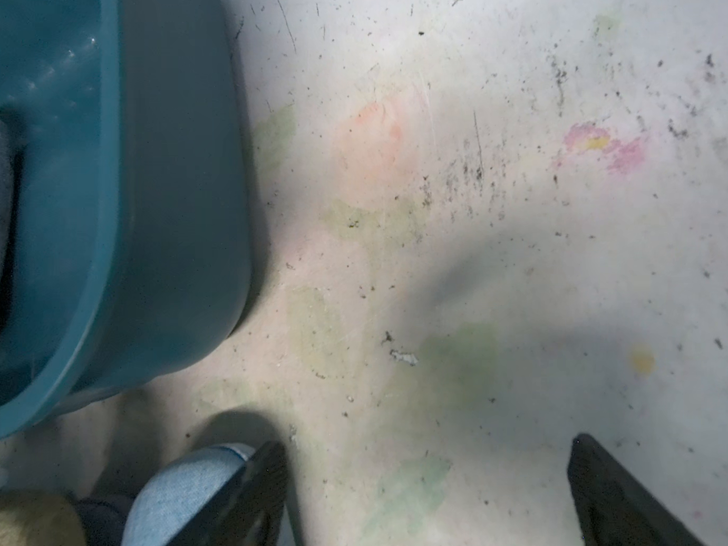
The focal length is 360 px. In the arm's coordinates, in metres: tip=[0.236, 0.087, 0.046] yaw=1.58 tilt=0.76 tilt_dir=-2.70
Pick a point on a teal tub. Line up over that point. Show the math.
Teal tub: pixel (68, 20)
Where the gripper would land: (455, 418)
Error right in the image ≈ -0.247 m
Error up in the image ≈ 0.208 m
Image right, in the arm's axes = (cos(yaw), sin(yaw)) = (cos(1.58), sin(1.58)) = (-0.009, 1.000)
Image up, in the arm's axes = (-sin(yaw), cos(yaw)) = (-1.000, -0.009)
Move = error right × image right + error up × image up = -0.247 × (-0.009, 1.000) + 0.208 × (-1.000, -0.009) = (-0.206, -0.249) m
New position = tip + move = (0.236, 0.087) + (-0.206, -0.249) = (0.030, -0.162) m
Distance to move = √((-0.206)² + (-0.249)²) = 0.323 m
Lined up before the move (within 0.02 m)? 0.323 ≥ 0.02, so no
